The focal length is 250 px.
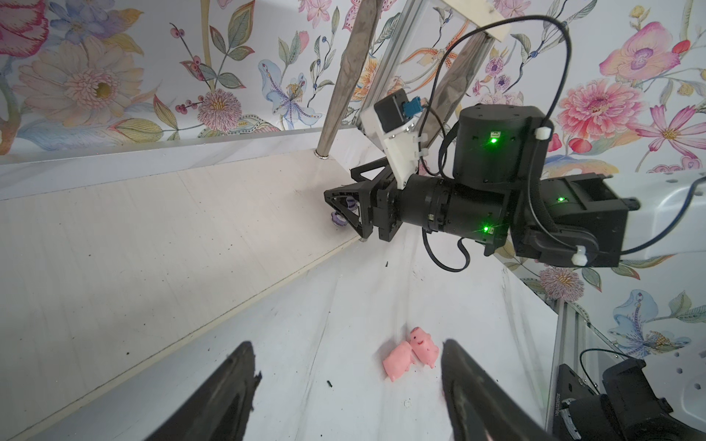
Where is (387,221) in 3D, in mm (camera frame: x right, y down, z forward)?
(44, 7, 286)

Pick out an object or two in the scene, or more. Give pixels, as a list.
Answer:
- black-eared purple figurine (337,219)

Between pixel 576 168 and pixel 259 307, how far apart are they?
2.257 feet

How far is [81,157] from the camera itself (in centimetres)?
38.2

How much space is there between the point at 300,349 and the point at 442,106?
33.7 centimetres

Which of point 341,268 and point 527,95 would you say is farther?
point 527,95

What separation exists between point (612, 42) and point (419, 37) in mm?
405

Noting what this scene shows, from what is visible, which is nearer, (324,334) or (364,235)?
(364,235)

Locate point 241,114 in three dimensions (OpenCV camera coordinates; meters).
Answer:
(-0.242, -0.208, 0.558)

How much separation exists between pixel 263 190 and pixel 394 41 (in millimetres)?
599

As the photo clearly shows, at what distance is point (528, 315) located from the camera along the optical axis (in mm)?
531

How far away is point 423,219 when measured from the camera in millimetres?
281

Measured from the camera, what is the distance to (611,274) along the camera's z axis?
1.834ft

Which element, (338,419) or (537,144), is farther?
(338,419)

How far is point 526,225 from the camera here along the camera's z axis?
22.9 cm

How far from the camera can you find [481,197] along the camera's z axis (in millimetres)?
247

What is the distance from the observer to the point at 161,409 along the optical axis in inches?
9.10

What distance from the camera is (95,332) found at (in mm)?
197
